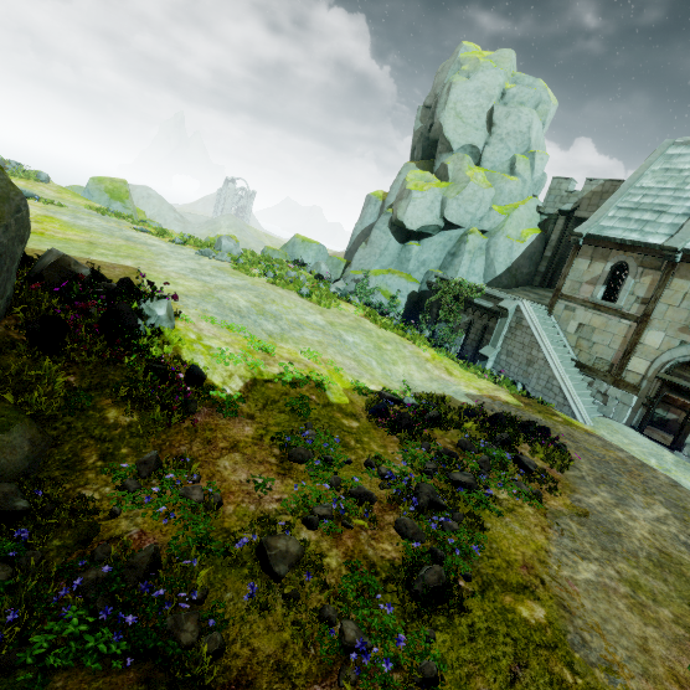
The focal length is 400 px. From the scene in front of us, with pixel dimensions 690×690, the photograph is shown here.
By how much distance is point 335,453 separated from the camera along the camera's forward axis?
834 cm

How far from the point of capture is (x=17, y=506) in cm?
487

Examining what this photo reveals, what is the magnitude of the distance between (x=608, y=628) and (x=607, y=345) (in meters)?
14.9

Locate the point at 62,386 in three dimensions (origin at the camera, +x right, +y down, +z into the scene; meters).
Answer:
(-4.70, 0.68, 6.52)

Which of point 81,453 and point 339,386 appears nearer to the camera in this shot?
point 81,453

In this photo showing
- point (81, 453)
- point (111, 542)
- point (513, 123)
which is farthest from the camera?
point (513, 123)

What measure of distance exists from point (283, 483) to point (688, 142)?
24992 millimetres

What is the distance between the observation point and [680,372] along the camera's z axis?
52.7 feet

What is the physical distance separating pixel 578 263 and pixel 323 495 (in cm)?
1831

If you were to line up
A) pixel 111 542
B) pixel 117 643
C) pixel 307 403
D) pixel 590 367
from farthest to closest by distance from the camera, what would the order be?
pixel 590 367 > pixel 307 403 > pixel 111 542 > pixel 117 643

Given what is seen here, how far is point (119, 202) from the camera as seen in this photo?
97.5ft

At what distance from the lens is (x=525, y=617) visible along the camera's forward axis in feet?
19.4

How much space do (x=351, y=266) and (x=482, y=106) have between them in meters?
13.9

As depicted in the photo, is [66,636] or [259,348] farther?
[259,348]

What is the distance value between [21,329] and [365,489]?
6.79 metres

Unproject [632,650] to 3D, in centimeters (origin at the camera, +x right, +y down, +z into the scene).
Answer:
(408, 434, 595)

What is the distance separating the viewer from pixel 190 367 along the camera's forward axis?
8188 millimetres

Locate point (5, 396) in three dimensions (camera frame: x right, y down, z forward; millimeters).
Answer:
(-5144, 772, 5917)

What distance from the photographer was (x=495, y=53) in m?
27.2

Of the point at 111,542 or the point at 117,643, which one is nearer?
the point at 117,643

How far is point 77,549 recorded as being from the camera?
15.8 ft

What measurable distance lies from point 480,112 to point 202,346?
2639 cm

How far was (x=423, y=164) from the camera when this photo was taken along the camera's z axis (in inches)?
1152
